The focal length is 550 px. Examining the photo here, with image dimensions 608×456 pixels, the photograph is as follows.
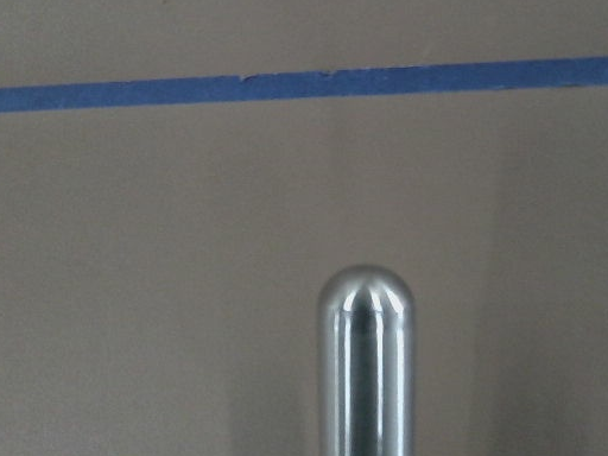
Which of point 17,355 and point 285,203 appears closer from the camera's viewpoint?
point 285,203

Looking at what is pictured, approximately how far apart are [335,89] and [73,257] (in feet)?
0.371

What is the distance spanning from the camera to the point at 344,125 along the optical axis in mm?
184

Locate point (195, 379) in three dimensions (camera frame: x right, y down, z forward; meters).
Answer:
(-0.039, 0.055, 0.199)

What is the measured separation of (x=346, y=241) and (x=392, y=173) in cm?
2.7

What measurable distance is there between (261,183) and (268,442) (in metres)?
0.091

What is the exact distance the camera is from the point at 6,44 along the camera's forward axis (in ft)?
0.679

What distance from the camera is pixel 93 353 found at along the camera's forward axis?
0.683 feet

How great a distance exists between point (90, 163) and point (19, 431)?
10.9 centimetres

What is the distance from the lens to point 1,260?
0.212 m

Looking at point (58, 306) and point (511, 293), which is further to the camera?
point (58, 306)

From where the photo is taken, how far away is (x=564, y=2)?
17.2 centimetres

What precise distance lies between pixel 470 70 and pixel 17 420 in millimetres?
211

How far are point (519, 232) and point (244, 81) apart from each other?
104 millimetres

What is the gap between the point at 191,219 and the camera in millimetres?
195

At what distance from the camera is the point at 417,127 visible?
7.11 inches

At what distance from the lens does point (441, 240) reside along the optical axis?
0.594 feet

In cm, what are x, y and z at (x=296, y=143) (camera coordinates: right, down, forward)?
(-0.3, -2.9, 18.7)

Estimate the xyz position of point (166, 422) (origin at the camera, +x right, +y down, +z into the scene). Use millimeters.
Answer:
(-50, 71, 203)

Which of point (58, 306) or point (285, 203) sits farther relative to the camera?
point (58, 306)

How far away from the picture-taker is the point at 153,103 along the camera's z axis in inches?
7.78
